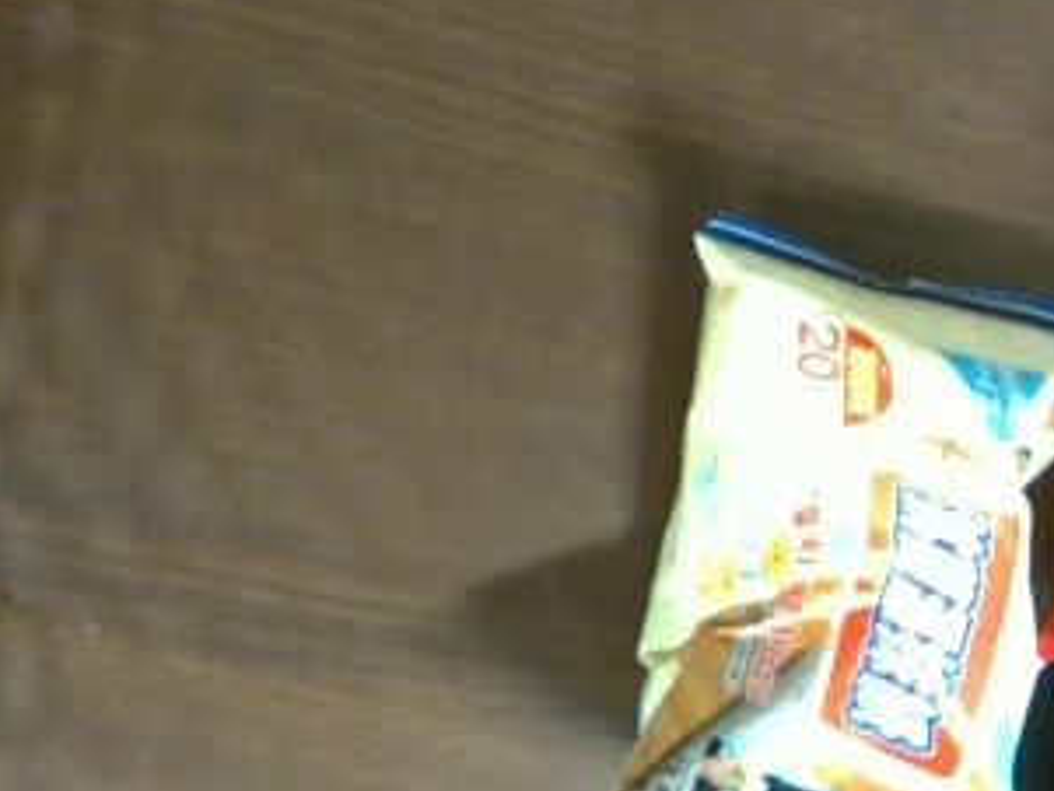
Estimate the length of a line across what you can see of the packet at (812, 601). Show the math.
Actual size ~ 10.6 cm
Edge pixels: (659, 568), (1036, 649)
Size in the image = sqrt((1036 - 659)**2 + (649 - 568)**2) = 386 px
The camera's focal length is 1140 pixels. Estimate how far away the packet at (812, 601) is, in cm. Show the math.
Depth = focal length * actual size / size in the image = 1140 * 10.6 / 386 = 31.3 cm
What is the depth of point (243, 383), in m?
0.355
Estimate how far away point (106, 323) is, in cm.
35.4
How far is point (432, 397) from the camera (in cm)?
35.5
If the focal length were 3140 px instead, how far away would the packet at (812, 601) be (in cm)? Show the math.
Depth = focal length * actual size / size in the image = 3140 * 10.6 / 386 = 86.2 cm
